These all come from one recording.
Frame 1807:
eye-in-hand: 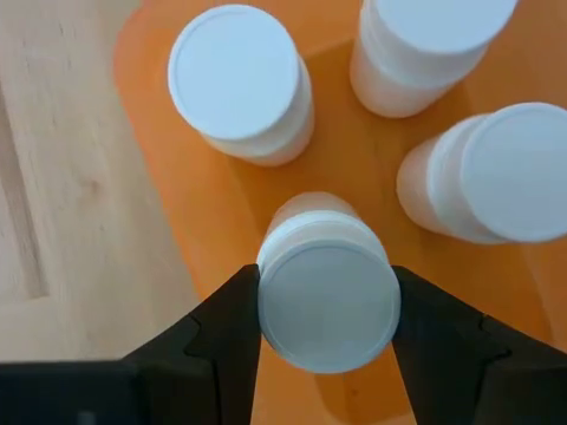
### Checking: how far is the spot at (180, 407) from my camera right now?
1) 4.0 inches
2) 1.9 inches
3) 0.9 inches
2)

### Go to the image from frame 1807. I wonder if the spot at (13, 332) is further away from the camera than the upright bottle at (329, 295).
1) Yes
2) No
1)

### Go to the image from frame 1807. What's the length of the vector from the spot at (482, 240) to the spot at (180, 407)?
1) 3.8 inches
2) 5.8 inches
1)

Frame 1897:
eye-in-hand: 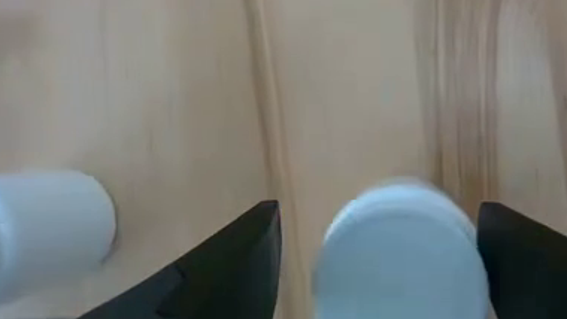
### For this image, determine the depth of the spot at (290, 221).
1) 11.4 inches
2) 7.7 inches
2)

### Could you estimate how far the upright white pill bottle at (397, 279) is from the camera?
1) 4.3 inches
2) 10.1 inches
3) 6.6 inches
1)

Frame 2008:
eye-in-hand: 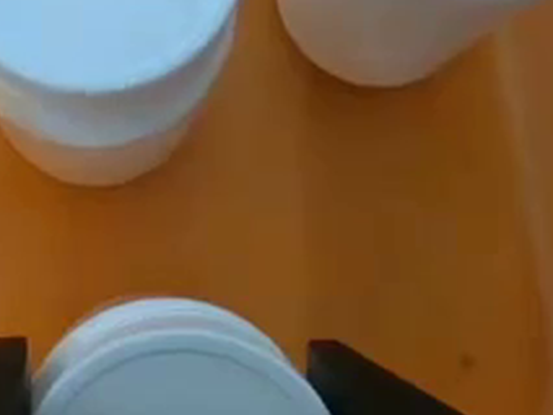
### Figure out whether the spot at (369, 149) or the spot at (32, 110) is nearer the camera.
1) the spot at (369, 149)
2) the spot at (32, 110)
2)

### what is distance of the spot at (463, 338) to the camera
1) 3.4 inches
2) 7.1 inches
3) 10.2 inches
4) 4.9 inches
2)

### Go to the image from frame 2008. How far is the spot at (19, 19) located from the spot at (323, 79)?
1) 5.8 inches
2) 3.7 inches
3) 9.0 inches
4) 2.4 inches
2)

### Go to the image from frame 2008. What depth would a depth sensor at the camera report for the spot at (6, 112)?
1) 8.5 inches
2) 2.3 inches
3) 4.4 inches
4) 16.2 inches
3)

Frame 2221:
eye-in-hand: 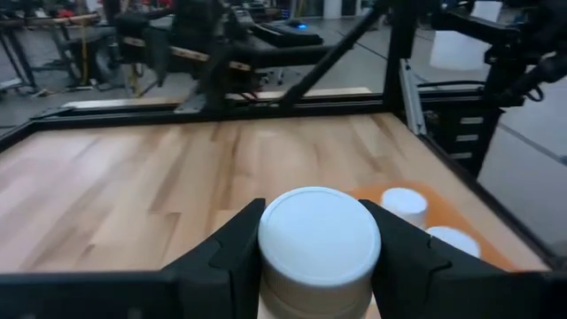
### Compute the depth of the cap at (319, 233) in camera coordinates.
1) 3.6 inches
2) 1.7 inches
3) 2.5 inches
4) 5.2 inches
1)

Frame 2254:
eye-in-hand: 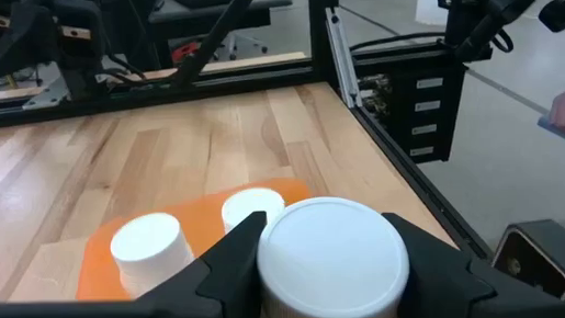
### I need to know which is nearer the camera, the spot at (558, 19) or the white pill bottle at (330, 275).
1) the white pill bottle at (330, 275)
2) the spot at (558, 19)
1)

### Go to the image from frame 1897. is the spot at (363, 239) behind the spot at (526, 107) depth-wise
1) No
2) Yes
1)

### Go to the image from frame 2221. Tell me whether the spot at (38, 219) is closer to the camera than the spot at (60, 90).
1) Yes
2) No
1)

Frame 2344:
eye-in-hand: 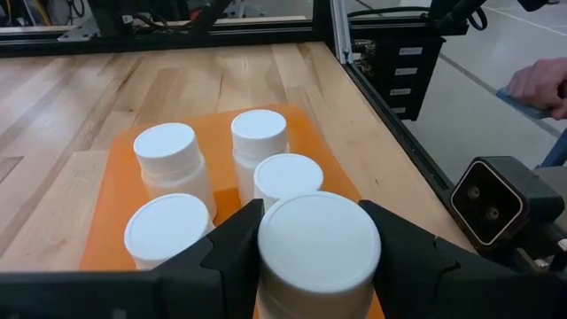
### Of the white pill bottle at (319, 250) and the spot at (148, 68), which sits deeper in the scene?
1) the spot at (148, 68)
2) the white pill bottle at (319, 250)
1)

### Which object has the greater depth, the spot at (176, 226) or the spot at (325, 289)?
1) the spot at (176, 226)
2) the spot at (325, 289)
1)

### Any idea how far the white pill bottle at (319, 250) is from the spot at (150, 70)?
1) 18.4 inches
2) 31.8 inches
1)

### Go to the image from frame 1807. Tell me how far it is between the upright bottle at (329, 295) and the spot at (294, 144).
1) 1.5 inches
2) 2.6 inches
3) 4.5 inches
2)

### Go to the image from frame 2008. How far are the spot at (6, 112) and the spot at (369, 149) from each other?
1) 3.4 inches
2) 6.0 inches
1)

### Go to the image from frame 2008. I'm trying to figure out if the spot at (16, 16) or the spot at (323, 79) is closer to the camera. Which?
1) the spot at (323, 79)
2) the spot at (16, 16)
2)

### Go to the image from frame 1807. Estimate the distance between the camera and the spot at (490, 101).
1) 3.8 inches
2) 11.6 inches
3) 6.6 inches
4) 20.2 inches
3)

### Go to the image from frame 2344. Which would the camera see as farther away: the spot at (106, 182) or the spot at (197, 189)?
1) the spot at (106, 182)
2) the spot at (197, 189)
1)

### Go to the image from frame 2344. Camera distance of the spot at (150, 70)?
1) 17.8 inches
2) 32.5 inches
1)

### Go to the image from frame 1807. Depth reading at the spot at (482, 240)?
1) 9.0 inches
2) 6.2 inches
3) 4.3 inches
3)

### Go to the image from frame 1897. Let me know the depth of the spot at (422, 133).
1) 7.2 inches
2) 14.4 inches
1)

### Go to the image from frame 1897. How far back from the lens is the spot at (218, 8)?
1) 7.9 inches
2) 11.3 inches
1)

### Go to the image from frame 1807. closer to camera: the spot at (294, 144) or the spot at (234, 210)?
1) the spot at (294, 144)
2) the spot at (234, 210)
1)

